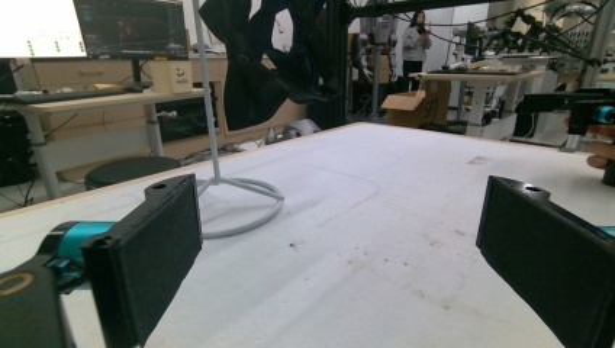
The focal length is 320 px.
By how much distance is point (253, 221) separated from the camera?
0.288 meters

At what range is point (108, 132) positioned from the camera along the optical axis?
1.734 meters

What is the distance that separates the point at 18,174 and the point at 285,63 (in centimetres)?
268.3

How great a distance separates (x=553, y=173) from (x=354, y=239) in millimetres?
330

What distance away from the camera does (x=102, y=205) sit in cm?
33.2

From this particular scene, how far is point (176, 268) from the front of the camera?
7.8 cm

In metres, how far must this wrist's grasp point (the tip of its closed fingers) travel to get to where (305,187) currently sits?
0.261

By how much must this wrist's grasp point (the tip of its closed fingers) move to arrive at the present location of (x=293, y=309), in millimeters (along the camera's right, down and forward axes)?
(-18, 75, 78)

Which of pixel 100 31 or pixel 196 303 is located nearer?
pixel 196 303

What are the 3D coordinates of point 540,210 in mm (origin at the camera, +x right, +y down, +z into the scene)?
(55, 9, 74)

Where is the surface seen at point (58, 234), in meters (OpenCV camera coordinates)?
(-0.053, 0.013, 0.066)

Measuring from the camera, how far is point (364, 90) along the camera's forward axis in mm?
3746

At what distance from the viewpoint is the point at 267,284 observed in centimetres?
21.3

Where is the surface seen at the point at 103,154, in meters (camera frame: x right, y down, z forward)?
(-1.122, -0.109, 1.718)

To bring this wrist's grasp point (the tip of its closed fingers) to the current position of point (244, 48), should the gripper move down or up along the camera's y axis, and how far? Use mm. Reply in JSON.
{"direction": "up", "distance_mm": 109}

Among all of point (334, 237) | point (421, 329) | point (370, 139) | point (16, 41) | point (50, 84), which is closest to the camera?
point (421, 329)

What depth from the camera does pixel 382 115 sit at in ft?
12.004

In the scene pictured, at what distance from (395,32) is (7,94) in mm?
3327

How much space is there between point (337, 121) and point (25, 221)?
1531 millimetres

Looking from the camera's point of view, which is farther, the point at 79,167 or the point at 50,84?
the point at 50,84

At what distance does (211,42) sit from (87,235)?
3237 mm

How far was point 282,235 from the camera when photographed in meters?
0.273

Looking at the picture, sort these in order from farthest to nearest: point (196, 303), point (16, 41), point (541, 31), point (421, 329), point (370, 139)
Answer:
point (541, 31), point (16, 41), point (370, 139), point (196, 303), point (421, 329)

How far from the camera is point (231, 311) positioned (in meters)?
0.191

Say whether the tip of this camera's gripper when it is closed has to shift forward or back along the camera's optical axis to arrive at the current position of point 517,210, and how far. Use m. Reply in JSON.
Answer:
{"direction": "back", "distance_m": 0.031}

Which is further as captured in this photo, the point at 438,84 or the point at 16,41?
the point at 438,84

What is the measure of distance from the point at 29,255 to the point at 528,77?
240.7 centimetres
